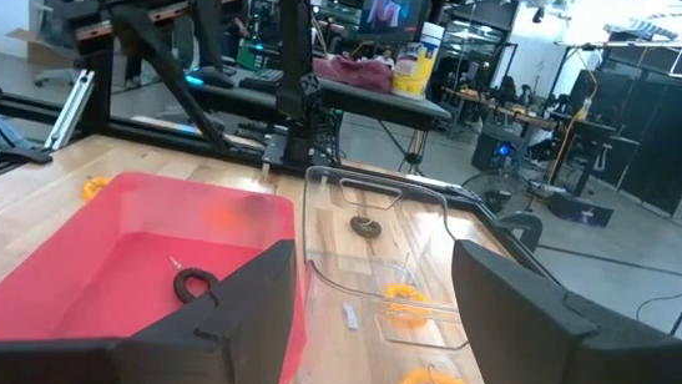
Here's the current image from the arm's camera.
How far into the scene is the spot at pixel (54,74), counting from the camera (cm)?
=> 384.1 centimetres
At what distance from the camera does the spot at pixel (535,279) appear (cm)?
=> 8.0 centimetres
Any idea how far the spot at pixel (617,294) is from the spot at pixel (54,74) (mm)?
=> 5051 millimetres
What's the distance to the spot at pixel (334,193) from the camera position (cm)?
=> 71.9 centimetres
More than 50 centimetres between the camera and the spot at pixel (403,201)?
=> Yes
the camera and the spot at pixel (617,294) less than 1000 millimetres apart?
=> No
